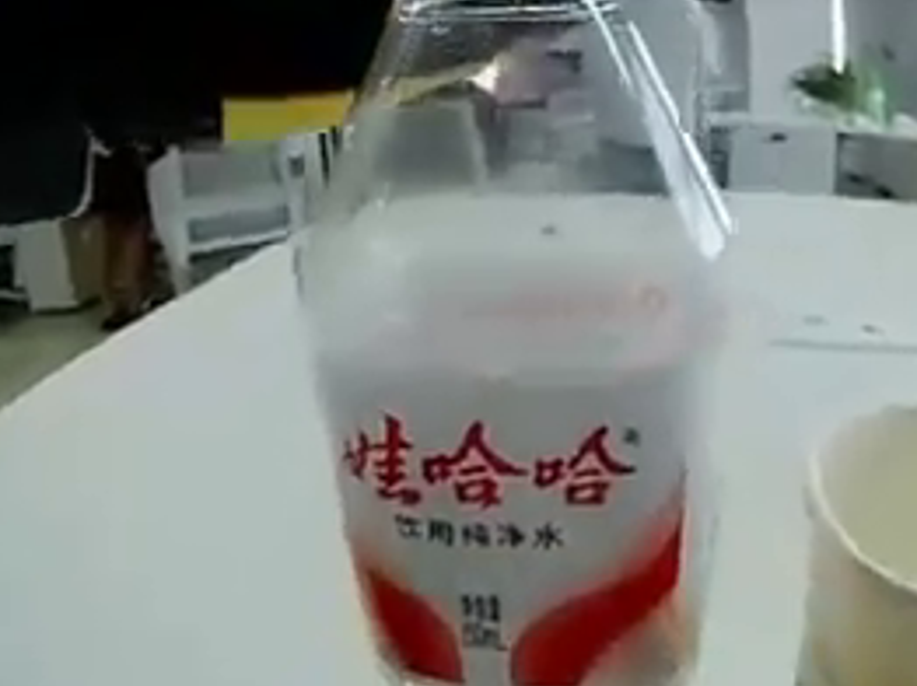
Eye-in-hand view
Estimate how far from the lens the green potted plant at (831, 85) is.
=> 114.5 inches.
